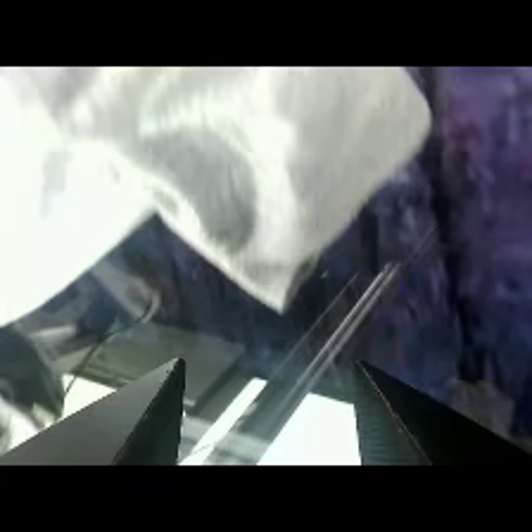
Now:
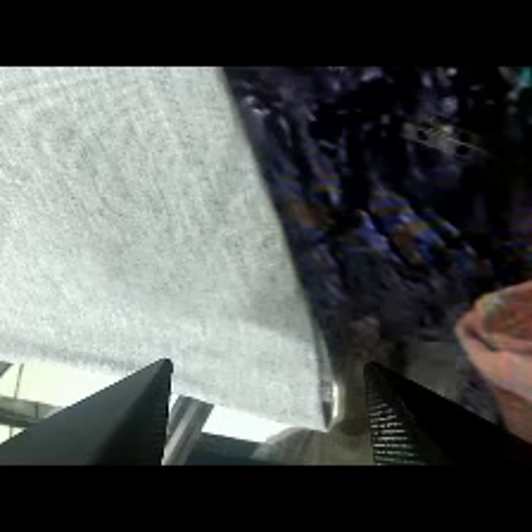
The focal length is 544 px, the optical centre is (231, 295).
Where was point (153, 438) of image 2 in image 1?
on the gripper
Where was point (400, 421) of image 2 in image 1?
on the gripper
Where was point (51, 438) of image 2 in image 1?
on the gripper
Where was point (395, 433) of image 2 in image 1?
on the gripper
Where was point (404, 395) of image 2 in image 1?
on the gripper
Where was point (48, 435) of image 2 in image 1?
on the gripper
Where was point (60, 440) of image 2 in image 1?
on the gripper
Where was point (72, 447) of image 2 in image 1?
on the gripper
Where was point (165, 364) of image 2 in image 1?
on the gripper
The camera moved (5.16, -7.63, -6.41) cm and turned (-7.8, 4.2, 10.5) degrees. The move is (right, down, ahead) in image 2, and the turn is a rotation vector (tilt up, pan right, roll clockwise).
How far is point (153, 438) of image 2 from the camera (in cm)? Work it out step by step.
In image 1: it moves with the camera, so can't triangulate
Estimated depth ≈ 15.0 cm
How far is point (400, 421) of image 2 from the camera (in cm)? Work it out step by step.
In image 1: it moves with the camera, so can't triangulate
Estimated depth ≈ 14.1 cm
